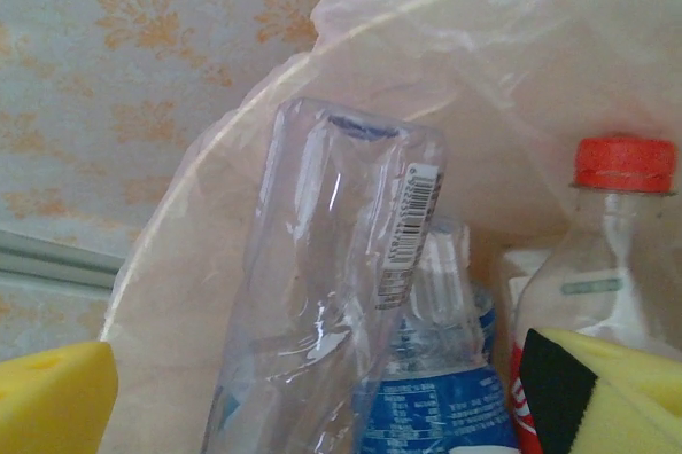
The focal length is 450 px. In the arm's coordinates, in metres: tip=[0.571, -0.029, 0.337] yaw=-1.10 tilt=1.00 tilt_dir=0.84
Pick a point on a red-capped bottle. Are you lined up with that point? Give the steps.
Red-capped bottle: pixel (610, 286)
Spot straight below the gripper: (439, 370)
Offset right in the picture ~ 0.059 m
Offset up in the picture ~ 0.026 m
Picture right, in the arm's axes = (cos(yaw), sin(yaw)) = (cos(-1.10), sin(-1.10)) = (0.454, -0.891)
Picture up, in the arm's axes = (-sin(yaw), cos(yaw)) = (0.891, 0.454)
Move = offset right * picture right + offset up * picture up = 0.059 * (0.454, -0.891) + 0.026 * (0.891, 0.454) = (0.050, -0.041) m
Goal = tip + move = (0.571, -0.029) + (0.050, -0.041) = (0.621, -0.070) m
Distance to move = sqrt(0.050**2 + (-0.041)**2) = 0.065 m
Lined up (within 0.02 m)? 0.065 >= 0.02, so no
